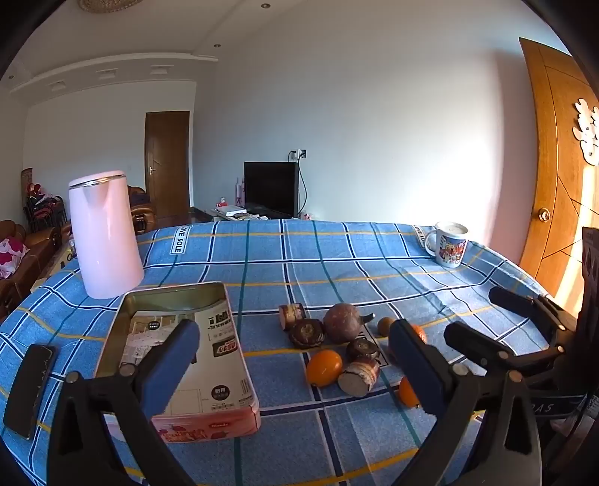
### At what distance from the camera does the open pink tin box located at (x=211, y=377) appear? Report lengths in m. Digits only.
0.203

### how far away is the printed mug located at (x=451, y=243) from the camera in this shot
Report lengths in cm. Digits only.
45.1

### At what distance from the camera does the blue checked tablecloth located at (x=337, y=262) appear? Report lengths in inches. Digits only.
18.8

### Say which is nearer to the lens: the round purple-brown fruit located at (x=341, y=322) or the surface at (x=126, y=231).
round purple-brown fruit located at (x=341, y=322)

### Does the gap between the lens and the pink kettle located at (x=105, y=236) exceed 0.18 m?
Yes.

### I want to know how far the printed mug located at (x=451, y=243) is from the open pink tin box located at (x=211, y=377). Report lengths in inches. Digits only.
21.6

